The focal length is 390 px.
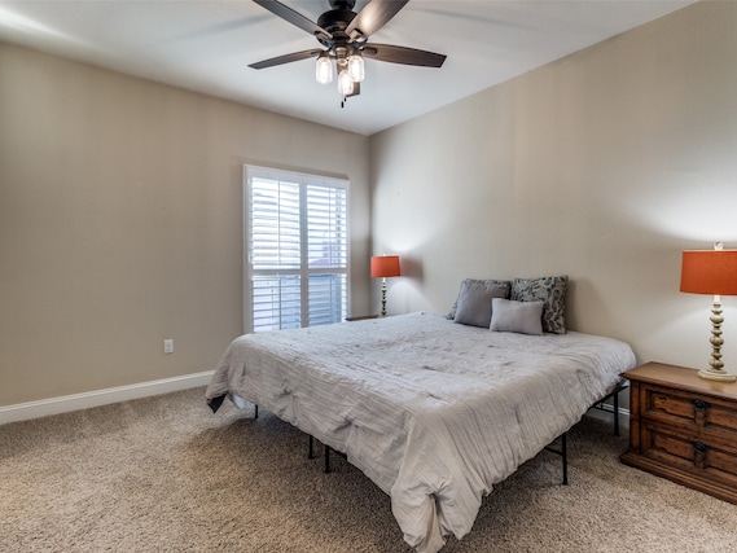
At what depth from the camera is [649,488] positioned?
78.9 inches

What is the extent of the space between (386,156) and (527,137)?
1.84 meters

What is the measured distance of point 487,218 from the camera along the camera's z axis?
3.64 m

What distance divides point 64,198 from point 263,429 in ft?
7.71

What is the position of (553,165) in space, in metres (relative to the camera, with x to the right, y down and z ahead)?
(1.52, -0.91, 3.17)

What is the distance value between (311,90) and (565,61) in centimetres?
215

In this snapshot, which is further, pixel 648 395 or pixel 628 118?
pixel 628 118

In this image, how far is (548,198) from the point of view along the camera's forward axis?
3.21 m

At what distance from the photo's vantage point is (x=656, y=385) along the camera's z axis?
2164mm

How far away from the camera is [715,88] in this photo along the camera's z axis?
2363 mm

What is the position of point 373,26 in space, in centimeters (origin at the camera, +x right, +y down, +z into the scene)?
(3, -130, 203)

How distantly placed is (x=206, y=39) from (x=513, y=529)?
347cm

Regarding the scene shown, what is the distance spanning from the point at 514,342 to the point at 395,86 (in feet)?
8.10

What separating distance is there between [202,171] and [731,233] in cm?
407

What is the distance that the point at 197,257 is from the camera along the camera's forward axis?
3.70m

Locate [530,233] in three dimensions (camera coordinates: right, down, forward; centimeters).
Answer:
(139, -37, 333)

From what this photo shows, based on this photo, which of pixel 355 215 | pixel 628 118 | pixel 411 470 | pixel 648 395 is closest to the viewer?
pixel 411 470

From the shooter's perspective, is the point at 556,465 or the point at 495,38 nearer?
the point at 556,465

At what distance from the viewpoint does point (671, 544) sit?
1605mm

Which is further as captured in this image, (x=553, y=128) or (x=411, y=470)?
(x=553, y=128)

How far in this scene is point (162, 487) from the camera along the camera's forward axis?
2.05 metres

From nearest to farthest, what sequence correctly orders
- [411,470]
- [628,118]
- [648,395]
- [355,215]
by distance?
[411,470]
[648,395]
[628,118]
[355,215]

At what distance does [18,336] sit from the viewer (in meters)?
2.90
